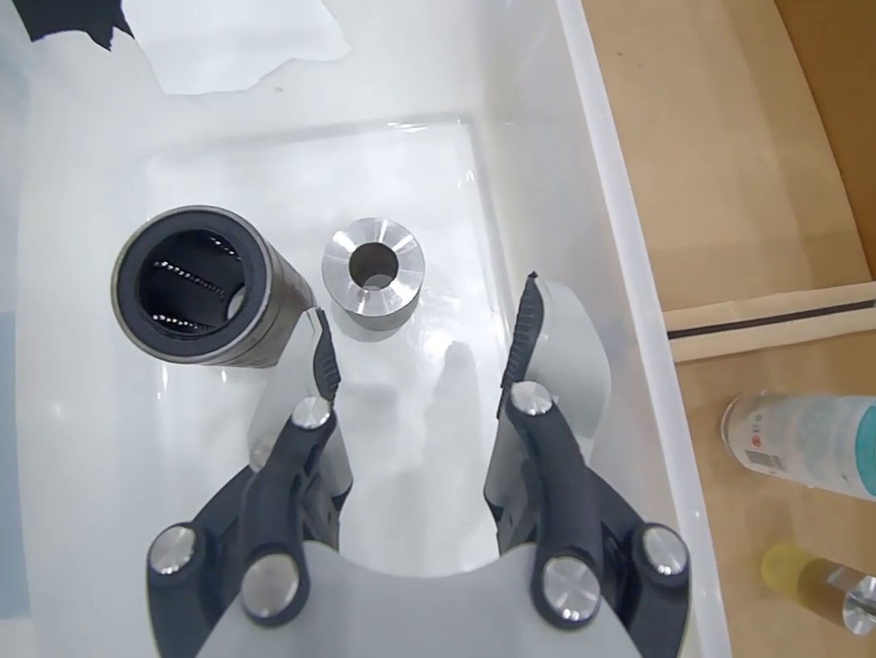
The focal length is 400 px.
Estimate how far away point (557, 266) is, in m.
0.150
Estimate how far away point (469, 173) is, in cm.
21.0
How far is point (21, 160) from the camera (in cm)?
13.3
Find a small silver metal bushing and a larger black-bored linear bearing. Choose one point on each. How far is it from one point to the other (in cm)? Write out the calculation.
Small silver metal bushing: pixel (373, 274), depth ≈ 16.2 cm
Larger black-bored linear bearing: pixel (196, 298), depth ≈ 14.9 cm
Difference across the image ≈ 6.5 cm
Depth difference = 16.2 - 14.9 = 1.3 cm
Distance = sqrt(difference across the image^2 + depth difference^2) = sqrt(6.5^2 + 1.3^2) = 6.6 cm
